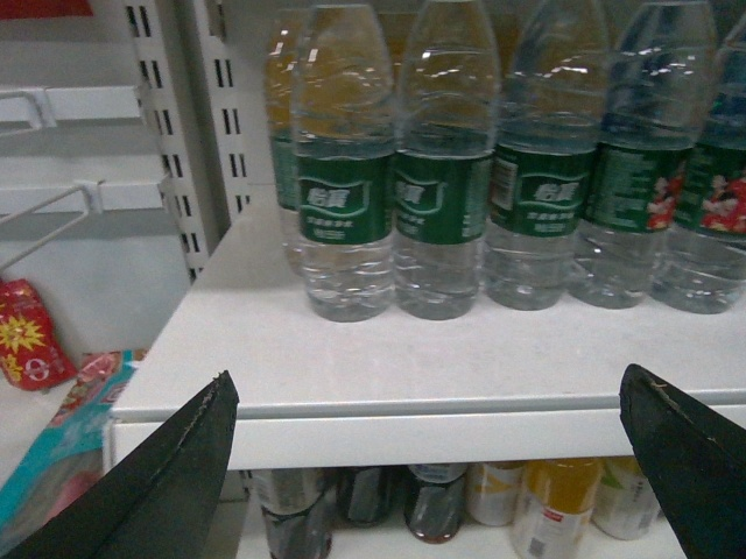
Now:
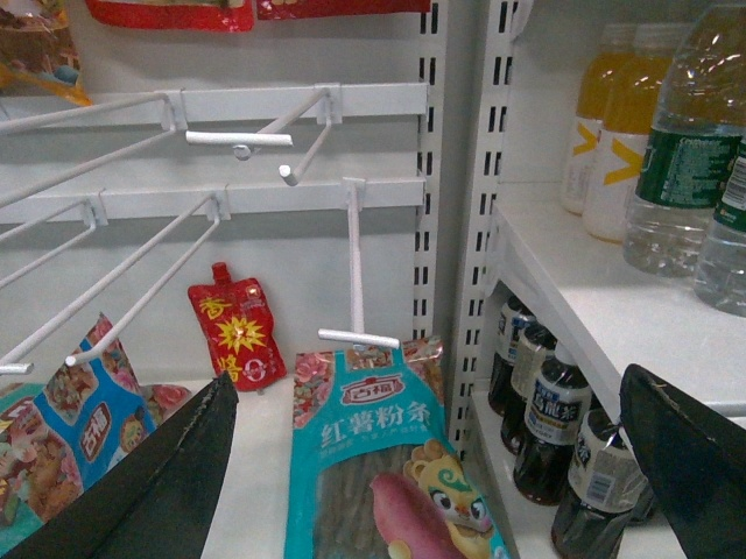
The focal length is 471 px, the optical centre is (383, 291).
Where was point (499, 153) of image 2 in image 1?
[242, 154]
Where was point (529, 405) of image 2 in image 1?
hidden
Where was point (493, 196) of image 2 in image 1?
[247, 198]
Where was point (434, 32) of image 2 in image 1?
[148, 35]
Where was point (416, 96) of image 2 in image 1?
[125, 99]
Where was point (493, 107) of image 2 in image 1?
[224, 110]
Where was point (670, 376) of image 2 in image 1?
[186, 379]
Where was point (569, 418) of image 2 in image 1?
hidden
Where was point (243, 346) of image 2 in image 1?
[21, 346]
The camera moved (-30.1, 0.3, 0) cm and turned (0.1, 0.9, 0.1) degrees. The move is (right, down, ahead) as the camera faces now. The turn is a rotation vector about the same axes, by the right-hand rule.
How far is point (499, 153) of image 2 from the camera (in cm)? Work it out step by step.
Same point in image 1: (242, 154)
Lens distortion: small
With the camera's turn undone = (242, 154) rotated by (-0.1, -0.9, -0.1) degrees = (234, 154)
Disparity in x = 234 - 499 = -265 px
Pixels from centre = 234 - 383 = -149 px
Depth = (focal length * move right - pixels from centre * move ahead) / disparity = (471 * (-30.1) - (-149) * 0) / (-265) = (-14177.1 - 0) / (-265) = -14177.1 / (-265) = 53.5 cm
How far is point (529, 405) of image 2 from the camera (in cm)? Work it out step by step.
Same point in image 1: hidden, so can't triangulate
Estimated depth ~ 49.2 cm
